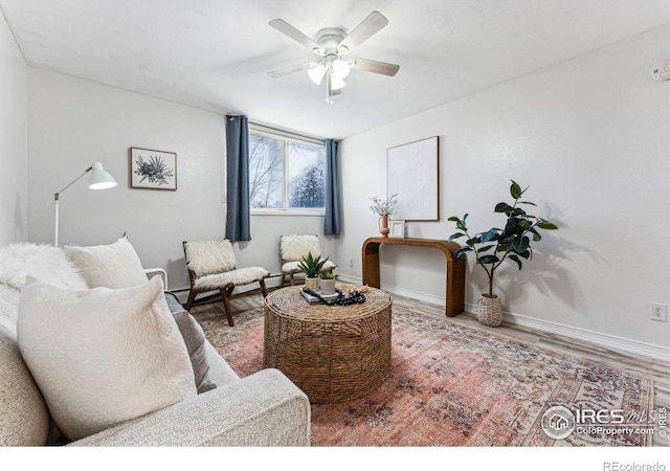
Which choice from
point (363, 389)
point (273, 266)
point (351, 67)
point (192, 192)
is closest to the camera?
point (363, 389)

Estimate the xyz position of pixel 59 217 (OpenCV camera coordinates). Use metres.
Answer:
(-2.55, -0.17, 2.58)

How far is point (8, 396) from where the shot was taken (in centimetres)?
53

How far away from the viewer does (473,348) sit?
217cm

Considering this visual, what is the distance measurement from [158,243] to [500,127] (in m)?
3.77

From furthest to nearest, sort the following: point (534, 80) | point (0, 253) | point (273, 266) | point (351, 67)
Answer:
point (273, 266) → point (534, 80) → point (351, 67) → point (0, 253)

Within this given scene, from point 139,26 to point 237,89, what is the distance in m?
0.98

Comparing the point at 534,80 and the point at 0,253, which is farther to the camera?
the point at 534,80

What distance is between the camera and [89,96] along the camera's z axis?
2654 mm

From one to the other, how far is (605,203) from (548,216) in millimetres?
378

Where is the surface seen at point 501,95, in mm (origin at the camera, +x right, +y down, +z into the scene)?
(1627, -1362, 2727)

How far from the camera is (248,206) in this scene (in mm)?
3586

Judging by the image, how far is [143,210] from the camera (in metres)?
2.98

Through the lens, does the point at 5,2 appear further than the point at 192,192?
No

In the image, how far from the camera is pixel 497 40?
2.06 metres

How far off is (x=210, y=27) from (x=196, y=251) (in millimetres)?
2071

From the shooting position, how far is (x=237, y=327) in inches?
103

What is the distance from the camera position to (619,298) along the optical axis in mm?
2148

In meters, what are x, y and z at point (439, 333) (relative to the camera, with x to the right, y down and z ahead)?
(0.91, 0.86, 2.46)

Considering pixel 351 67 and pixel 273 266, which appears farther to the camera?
pixel 273 266

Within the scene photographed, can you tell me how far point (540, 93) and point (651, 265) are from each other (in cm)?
161

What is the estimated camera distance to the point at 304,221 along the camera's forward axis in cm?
436

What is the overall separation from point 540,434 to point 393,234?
8.42 feet
